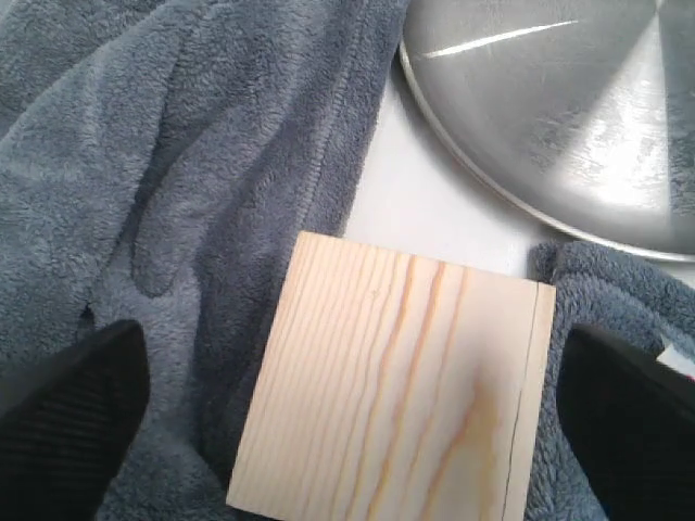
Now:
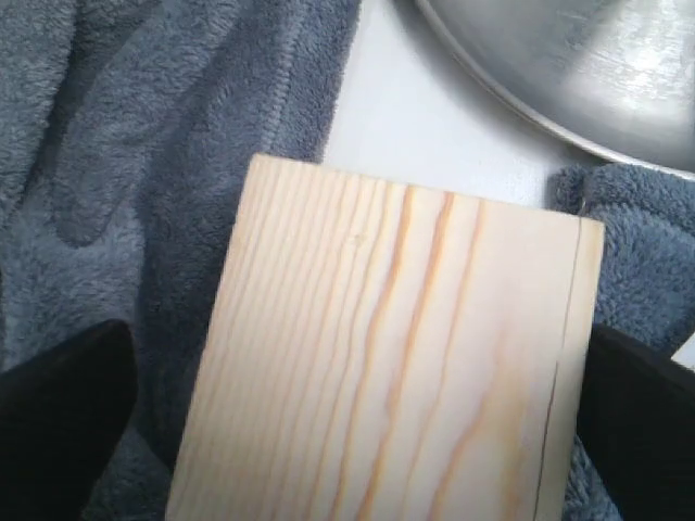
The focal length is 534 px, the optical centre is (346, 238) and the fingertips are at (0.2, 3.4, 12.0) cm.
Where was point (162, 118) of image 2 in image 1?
[220, 197]
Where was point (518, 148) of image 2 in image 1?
[505, 227]
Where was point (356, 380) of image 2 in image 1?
[370, 401]
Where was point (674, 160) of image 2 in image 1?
[631, 238]
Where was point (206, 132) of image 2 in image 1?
[253, 208]
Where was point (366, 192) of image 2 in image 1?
[381, 260]
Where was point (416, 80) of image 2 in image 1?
[422, 171]
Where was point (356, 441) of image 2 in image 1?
[370, 446]
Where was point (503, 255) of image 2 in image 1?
[481, 309]
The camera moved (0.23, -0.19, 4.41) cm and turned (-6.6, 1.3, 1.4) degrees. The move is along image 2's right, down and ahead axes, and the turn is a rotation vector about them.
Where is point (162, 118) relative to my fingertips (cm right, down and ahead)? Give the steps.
In image 1: (220, 197)
Lens distortion: small
Corrected for the turn = (220, 197) rotated by (6.6, -1.3, -1.4) degrees = (203, 137)
Disparity in x = 203 - 162 = 41 px
Pixels from centre = 203 - 346 = -143 px
Depth = (focal length * move right - pixels from centre * move ahead) / disparity = (534 * 0.23 - (-143) * 4.41) / 41 = (122.82 - (-630.63)) / 41 = 753.45 / 41 = 18.4 cm
Right of the camera = (x - centre x) * depth / focal length = (162 - 346) * 18.4 / 534 = -6.3 cm
Down from the camera = (y - centre y) * depth / focal length = (118 - 238) * 18.4 / 534 = -4.1 cm
From the fingertips = (right, down, depth) - fingertips = (-6.3, -4.1, 18.4) - (0.2, 3.4, 12.0) = (-6.5, -7.5, 6.4) cm
Between the fingers? no
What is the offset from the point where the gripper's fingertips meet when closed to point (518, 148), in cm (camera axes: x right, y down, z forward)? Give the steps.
In image 1: (505, 227)
Lens distortion: small
Corrected for the turn = (505, 227) rotated by (6.6, -1.3, -1.4) degrees = (492, 162)
Disparity in x = 492 - 518 = -26 px
Pixels from centre = 492 - 346 = 146 px
Depth = (focal length * move right - pixels from centre * move ahead) / disparity = (534 * 0.23 - 146 * 4.41) / (-26) = (122.82 - 643.86) / (-26) = -521.04 / (-26) = 20.0 cm
Right of the camera = (x - centre x) * depth / focal length = (518 - 346) * 20.0 / 534 = 6.4 cm
Down from the camera = (y - centre y) * depth / focal length = (148 - 238) * 20.0 / 534 = -3.4 cm
From the fingertips = (right, down, depth) - fingertips = (6.4, -3.4, 20.0) - (0.2, 3.4, 12.0) = (6.2, -6.8, 8.0) cm
Between the fingers? no
